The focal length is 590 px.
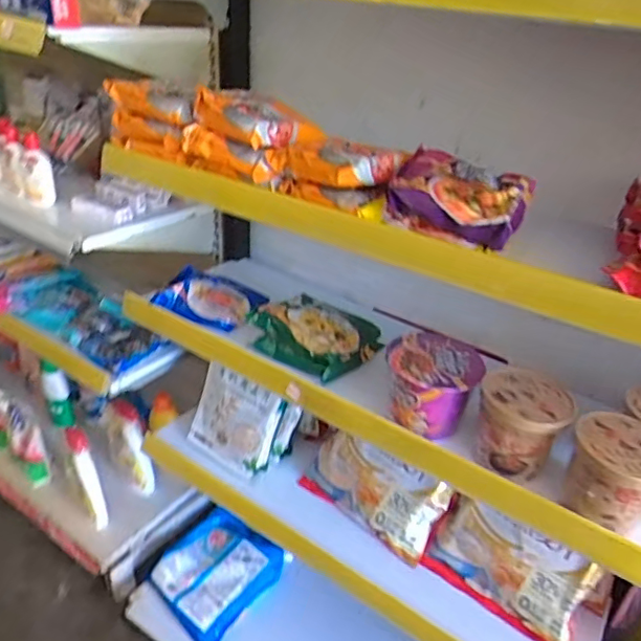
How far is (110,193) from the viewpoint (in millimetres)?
1100

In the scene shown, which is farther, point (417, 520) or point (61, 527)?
point (61, 527)

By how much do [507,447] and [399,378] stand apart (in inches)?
6.21

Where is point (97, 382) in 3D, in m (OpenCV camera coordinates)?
(-0.458, 0.128, 1.207)

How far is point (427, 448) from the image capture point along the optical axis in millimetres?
769

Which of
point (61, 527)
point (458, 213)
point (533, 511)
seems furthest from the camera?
point (61, 527)

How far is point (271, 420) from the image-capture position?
1121 millimetres

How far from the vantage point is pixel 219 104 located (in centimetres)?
77.0

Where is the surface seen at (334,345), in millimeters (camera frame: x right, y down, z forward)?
(21, 37, 876)

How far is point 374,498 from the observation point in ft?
3.491

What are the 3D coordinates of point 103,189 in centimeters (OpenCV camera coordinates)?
(-41.0, -24.8, 110.7)

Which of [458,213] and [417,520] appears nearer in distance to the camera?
[458,213]

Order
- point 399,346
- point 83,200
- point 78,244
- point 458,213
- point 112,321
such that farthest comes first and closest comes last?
point 112,321 → point 83,200 → point 78,244 → point 399,346 → point 458,213

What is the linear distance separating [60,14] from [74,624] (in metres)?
1.311

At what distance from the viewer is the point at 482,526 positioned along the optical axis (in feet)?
3.267

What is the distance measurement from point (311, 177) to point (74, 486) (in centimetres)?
114.4

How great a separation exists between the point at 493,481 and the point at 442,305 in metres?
0.431

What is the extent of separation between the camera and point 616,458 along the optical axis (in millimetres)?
658

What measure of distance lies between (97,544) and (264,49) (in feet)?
3.852

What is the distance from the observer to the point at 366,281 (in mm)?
1152

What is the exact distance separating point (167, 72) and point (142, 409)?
78.6 cm

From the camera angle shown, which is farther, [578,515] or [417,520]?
[417,520]

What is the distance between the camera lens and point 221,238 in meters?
1.221
